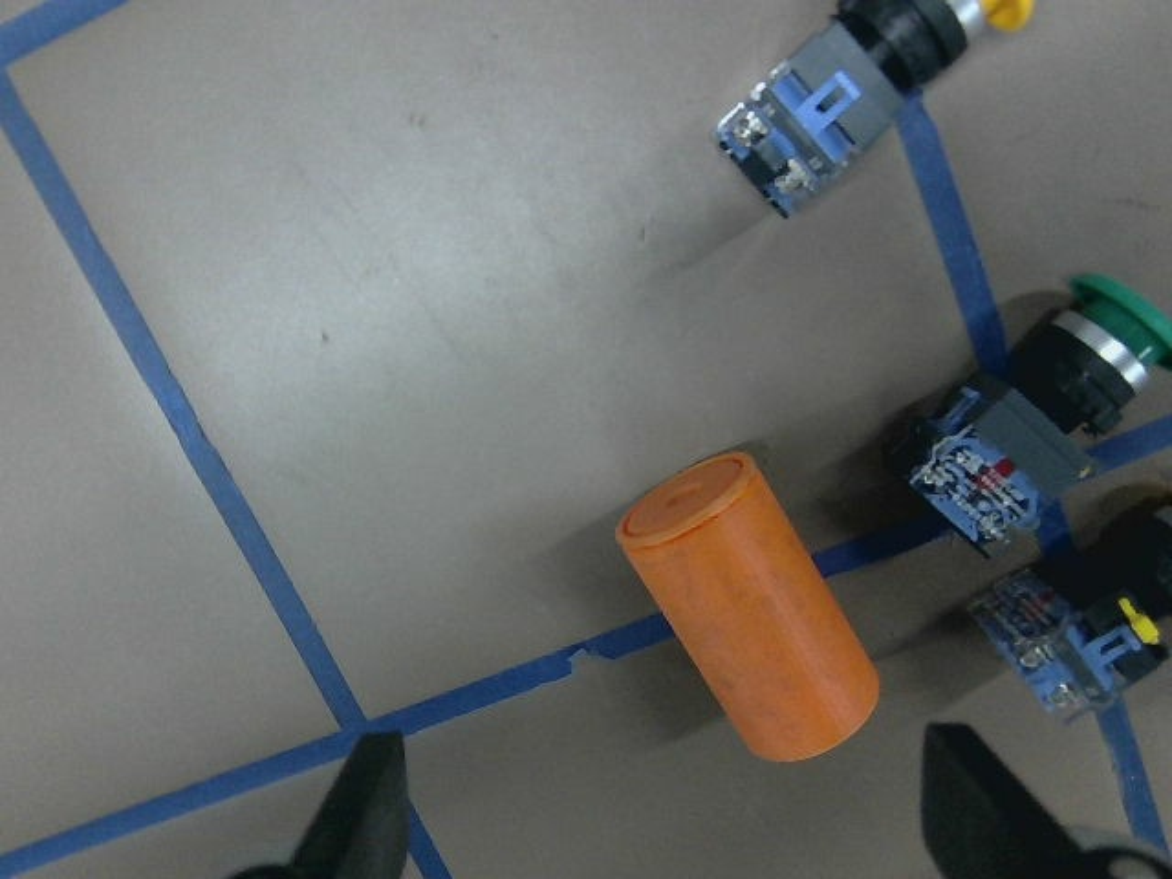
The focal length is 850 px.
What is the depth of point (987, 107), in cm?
24.0
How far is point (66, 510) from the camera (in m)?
0.276
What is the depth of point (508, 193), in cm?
24.8
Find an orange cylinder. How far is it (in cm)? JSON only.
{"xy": [718, 553], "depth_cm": 22.8}
